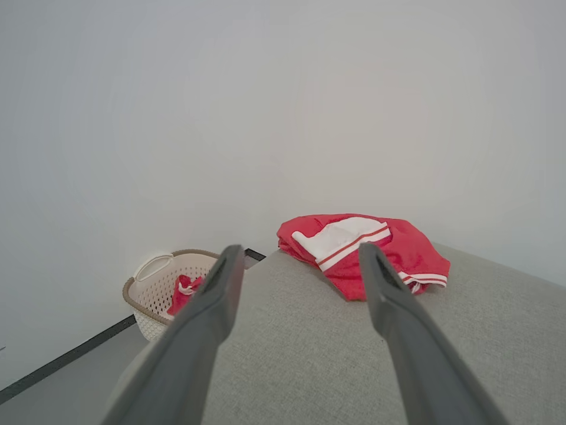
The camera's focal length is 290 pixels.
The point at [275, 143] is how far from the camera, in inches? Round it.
31 in
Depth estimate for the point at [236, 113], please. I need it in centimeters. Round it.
76 cm
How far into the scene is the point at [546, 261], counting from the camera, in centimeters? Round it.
55 cm
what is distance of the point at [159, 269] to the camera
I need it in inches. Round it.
28 in
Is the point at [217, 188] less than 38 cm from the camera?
no
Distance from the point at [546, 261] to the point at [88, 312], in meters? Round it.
0.95 m
